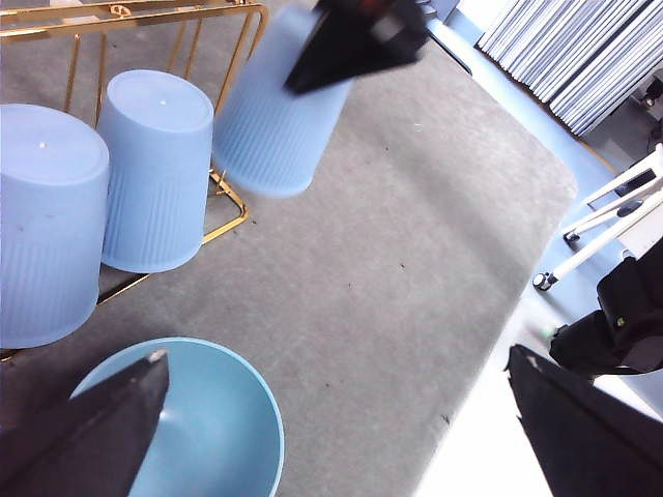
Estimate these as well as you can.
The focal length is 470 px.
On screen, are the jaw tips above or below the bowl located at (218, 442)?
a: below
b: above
b
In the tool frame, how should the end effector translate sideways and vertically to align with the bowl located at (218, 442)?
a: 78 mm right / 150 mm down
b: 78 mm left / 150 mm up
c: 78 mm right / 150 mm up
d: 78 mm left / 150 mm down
d
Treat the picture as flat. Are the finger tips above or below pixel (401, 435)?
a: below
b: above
b
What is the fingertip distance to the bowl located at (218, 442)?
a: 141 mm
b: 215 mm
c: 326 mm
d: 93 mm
b
